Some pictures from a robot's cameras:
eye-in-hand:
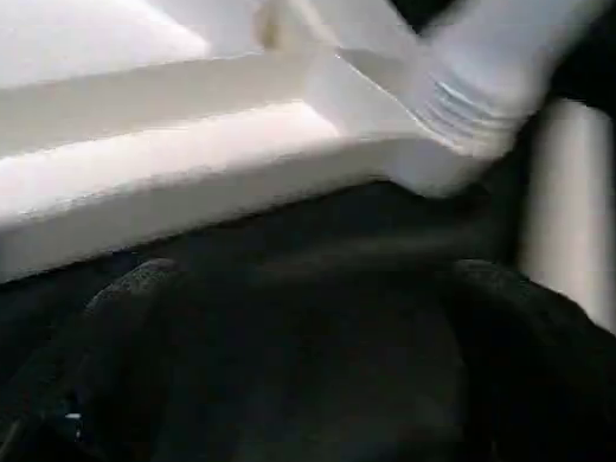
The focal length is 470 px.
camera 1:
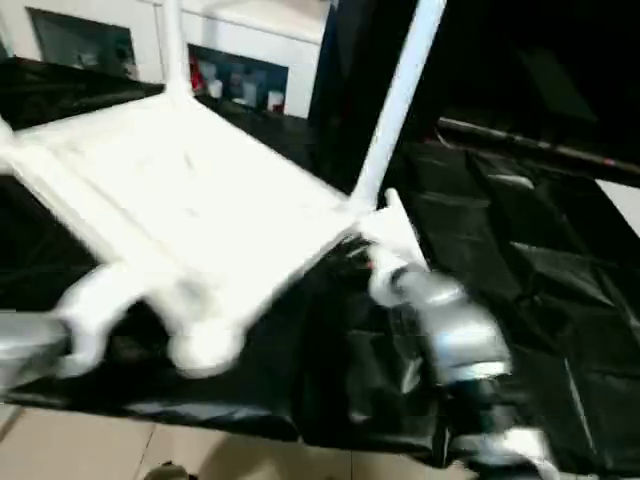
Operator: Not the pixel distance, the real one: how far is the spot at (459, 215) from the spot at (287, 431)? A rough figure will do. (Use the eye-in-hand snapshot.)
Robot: ~123 mm
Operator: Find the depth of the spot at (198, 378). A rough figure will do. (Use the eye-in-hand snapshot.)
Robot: Its depth is about 150 mm.
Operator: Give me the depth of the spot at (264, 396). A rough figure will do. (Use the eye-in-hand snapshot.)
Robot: Close to 153 mm.
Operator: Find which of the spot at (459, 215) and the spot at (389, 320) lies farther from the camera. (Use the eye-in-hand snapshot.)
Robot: The spot at (459, 215), I'd say.
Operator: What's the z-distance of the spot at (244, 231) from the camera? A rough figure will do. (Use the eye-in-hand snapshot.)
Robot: Estimated at 181 mm.
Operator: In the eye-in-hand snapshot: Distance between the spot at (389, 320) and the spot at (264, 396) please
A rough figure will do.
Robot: About 56 mm.
